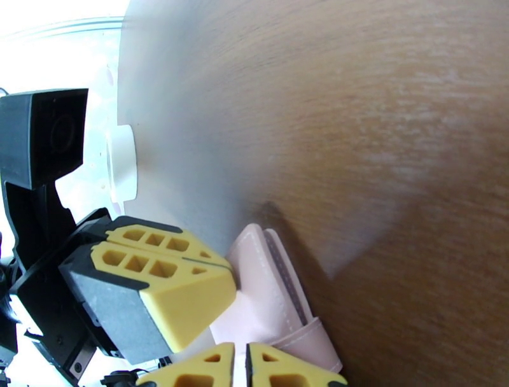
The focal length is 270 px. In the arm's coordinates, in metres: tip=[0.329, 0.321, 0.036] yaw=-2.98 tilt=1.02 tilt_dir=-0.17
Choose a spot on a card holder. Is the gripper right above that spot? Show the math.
Card holder: pixel (270, 299)
Going straight down, the gripper lands at: (267, 340)
Offset right in the picture ≈ -0.001 m
Offset up in the picture ≈ 0.017 m
Picture right, in the arm's axes = (cos(yaw), sin(yaw)) = (cos(-2.98), sin(-2.98)) = (-0.987, -0.161)
Picture up, in the arm's axes = (-sin(yaw), cos(yaw)) = (0.161, -0.987)
Move = offset right × picture right + offset up × picture up = -0.001 × (-0.987, -0.161) + 0.017 × (0.161, -0.987) = (0.004, -0.017) m
Target = tip + move = (0.329, 0.321) + (0.004, -0.017) = (0.333, 0.304) m
Distance to move = √(0.004² + (-0.017)²) = 0.017 m
Lined up (within 0.02 m)? 0.017 < 0.02, so yes
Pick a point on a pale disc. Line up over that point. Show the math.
Pale disc: pixel (123, 162)
Going straight down, the gripper lands at: (267, 340)
Offset right in the picture ≈ -0.305 m
Offset up in the picture ≈ 0.068 m
Picture right, in the arm's axes = (cos(yaw), sin(yaw)) = (cos(-2.98), sin(-2.98)) = (-0.987, -0.161)
Picture up, in the arm's axes = (-sin(yaw), cos(yaw)) = (0.161, -0.987)
Move = offset right × picture right + offset up × picture up = -0.305 × (-0.987, -0.161) + 0.068 × (0.161, -0.987) = (0.312, -0.018) m
Target = tip + move = (0.329, 0.321) + (0.312, -0.018) = (0.641, 0.303) m
Distance to move = √(0.312² + (-0.018)²) = 0.313 m
Already lined up (within 0.02 m)? 0.313 ≥ 0.02, so no
